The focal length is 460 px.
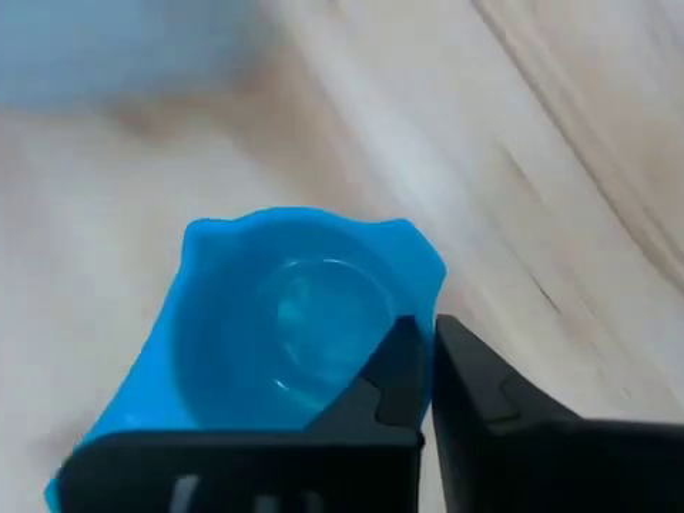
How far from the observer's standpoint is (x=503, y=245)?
0.184m

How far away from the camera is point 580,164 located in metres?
0.187

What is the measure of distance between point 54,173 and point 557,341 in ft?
0.695

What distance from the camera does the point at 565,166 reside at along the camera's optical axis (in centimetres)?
18.7

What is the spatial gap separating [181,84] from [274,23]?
4.6 cm

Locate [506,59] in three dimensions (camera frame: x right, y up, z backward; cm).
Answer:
(7.1, 8.5, -19.3)

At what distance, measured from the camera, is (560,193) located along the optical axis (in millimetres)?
186

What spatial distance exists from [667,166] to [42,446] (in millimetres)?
275

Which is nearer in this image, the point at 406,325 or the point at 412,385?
the point at 412,385

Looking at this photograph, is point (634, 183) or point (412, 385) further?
point (634, 183)

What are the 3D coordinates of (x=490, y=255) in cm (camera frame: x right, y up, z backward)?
(6.1, 0.0, -18.3)

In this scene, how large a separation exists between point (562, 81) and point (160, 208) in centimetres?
17.6

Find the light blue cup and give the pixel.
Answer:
(275, 332)

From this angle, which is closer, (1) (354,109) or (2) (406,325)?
(2) (406,325)

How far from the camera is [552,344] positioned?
0.587ft

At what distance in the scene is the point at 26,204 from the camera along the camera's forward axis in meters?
0.190

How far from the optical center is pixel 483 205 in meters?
0.186

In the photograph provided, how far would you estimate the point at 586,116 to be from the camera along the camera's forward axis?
189 millimetres
